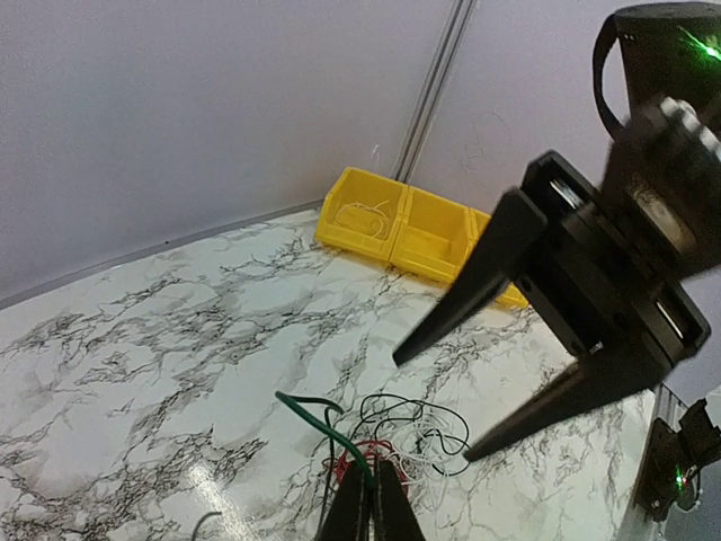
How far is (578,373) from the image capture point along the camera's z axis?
0.388 feet

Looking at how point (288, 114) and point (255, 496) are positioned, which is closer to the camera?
point (255, 496)

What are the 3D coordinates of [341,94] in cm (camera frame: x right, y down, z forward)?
(-4.4, -31.4, 59.8)

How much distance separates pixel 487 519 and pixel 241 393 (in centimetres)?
29.4

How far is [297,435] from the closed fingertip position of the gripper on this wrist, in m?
0.30

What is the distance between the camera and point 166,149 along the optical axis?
17.25 inches

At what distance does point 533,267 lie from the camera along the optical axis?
0.549ft

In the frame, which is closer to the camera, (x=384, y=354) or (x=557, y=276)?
(x=557, y=276)

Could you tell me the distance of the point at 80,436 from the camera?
0.28m

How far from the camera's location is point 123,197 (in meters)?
0.43

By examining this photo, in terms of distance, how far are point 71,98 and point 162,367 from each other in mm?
322

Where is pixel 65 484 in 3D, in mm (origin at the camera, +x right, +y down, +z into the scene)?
(-277, 189, 238)

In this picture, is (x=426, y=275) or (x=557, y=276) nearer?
(x=557, y=276)

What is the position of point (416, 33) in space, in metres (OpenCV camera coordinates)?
(0.092, -0.462, 0.614)

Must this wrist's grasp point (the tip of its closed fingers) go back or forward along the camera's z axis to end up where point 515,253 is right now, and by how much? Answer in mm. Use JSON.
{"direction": "forward", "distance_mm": 47}

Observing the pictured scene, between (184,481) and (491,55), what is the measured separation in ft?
2.72

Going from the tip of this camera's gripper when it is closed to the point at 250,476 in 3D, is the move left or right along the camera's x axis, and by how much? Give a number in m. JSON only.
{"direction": "left", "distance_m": 0.111}

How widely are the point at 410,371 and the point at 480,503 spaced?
18.4cm

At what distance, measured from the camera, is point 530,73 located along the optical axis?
602 mm

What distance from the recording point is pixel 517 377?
504 mm

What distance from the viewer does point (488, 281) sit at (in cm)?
14.8

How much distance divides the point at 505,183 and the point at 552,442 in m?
0.50

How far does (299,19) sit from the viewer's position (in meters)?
0.45

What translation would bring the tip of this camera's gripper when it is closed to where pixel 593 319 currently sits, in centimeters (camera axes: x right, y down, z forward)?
(10.1, -3.4, 5.8)

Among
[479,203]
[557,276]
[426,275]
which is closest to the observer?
[557,276]

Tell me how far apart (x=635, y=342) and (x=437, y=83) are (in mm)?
755

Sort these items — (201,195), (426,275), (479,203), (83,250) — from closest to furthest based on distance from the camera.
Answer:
(83,250), (201,195), (426,275), (479,203)
